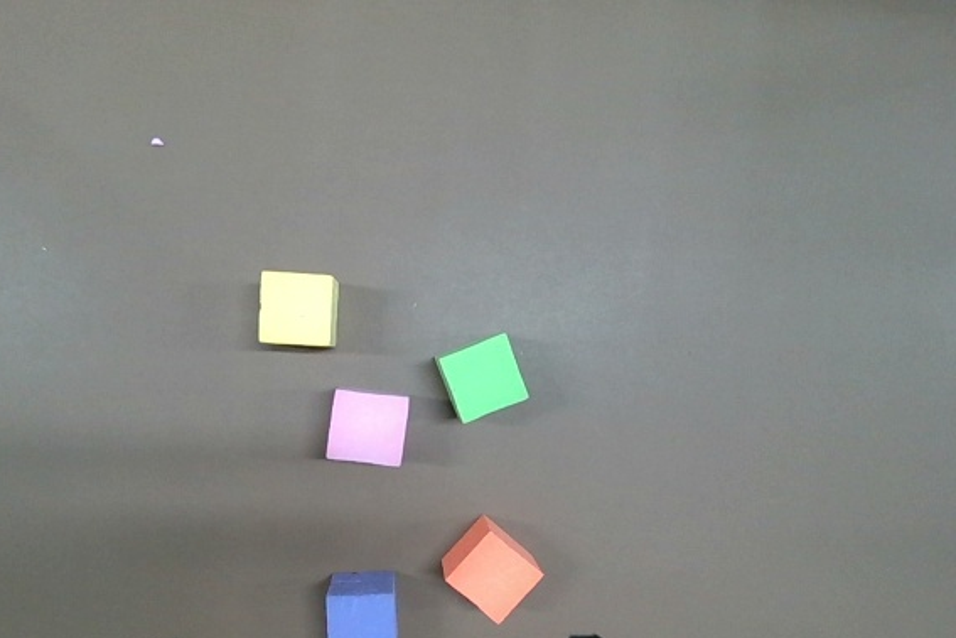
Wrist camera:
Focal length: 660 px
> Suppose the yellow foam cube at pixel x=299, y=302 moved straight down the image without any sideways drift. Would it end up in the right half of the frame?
No
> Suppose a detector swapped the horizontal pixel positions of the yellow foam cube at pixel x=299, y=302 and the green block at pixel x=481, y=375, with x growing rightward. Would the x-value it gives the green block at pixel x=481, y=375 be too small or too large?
Too small
